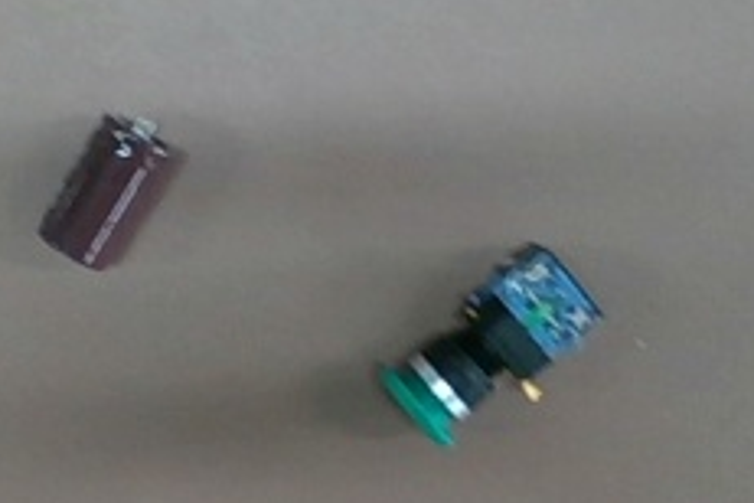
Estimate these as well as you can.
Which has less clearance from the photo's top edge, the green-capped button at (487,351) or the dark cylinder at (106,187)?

the dark cylinder

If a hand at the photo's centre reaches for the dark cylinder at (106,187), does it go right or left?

left

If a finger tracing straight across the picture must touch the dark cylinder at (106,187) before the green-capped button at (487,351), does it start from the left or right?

left

